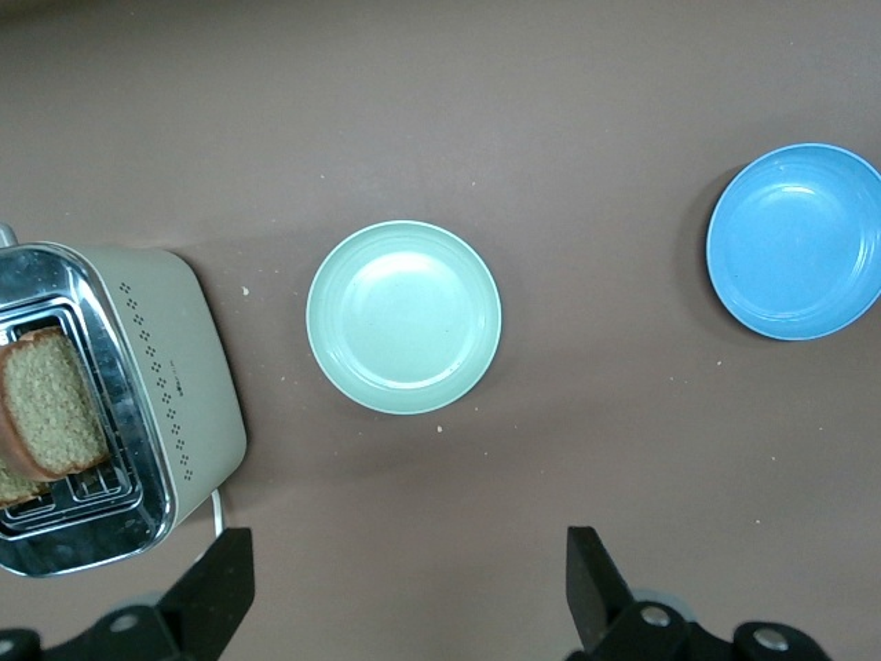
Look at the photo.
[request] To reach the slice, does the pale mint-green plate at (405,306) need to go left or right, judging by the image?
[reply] left
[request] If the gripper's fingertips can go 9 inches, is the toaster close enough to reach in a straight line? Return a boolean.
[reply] false
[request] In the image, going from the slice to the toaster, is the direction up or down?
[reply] up
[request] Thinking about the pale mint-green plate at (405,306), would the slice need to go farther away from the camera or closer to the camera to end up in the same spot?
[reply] farther
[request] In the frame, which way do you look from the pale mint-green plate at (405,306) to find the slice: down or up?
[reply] down
